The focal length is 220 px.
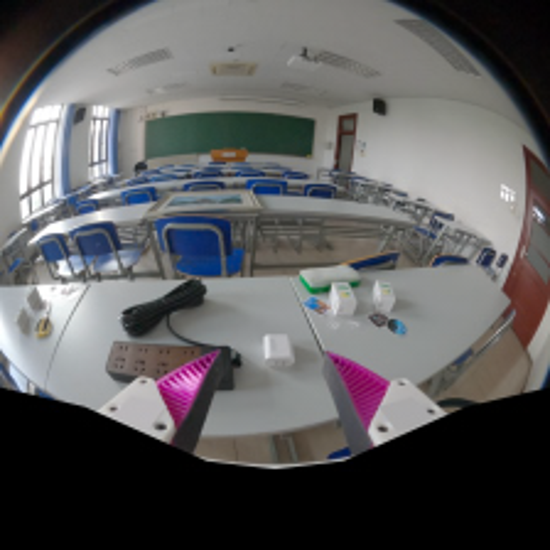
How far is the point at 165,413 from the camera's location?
6.7cm

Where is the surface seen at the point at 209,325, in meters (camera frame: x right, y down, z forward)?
(-0.132, 0.103, 0.412)

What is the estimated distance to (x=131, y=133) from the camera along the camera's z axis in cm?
451.2

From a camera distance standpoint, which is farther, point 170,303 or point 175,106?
point 175,106

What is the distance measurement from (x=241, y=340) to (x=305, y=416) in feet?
0.609

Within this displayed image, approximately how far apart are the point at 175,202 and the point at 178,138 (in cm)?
598.9

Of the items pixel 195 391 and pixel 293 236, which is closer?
pixel 195 391

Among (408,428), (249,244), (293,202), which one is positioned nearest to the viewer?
(408,428)

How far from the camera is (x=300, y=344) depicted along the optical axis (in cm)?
39.1

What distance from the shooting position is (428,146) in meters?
2.734

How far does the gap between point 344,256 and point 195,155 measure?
5716mm

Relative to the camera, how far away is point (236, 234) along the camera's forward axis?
1.450 m

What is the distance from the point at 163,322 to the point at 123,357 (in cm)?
13.4

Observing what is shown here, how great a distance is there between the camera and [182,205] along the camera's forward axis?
3.594 feet

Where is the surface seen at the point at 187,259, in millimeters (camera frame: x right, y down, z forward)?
(-552, -96, 1280)

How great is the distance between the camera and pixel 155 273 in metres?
1.483

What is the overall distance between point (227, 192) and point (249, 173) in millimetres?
1338

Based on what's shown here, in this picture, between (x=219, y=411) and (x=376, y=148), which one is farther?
(x=376, y=148)

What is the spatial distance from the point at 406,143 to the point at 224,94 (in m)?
5.247

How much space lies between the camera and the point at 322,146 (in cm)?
642.3

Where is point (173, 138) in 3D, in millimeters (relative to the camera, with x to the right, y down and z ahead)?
(-3162, -4192, 5081)

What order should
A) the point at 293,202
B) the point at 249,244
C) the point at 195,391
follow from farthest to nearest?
the point at 249,244 → the point at 293,202 → the point at 195,391

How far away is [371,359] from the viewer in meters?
0.361
